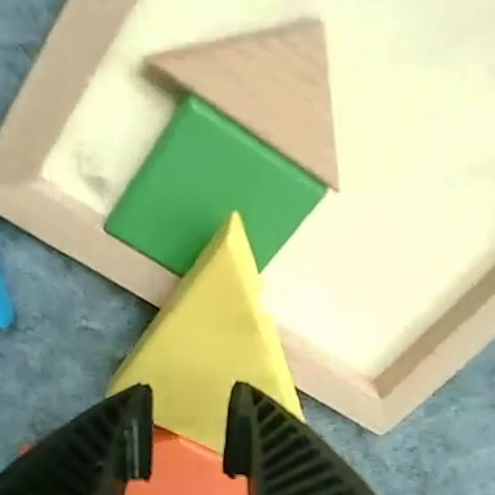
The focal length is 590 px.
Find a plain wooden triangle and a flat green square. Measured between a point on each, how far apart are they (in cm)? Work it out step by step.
Plain wooden triangle: at (258, 91), depth ≈ 11.7 cm
Flat green square: at (214, 188), depth ≈ 12.6 cm
Offset across the image ≈ 1.9 cm
Depth offset = 12.6 − 11.7 = 0.9 cm
Straight-line distance = √(offset across the image² + depth offset²) = √(1.9² + 0.9²) = 2.1 cm
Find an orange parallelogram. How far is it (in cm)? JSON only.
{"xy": [162, 486], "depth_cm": 16.6}
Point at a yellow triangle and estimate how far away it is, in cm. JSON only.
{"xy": [209, 338], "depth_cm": 13.1}
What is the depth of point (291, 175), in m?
0.124
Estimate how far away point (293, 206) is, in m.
0.128
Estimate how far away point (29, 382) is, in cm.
16.2
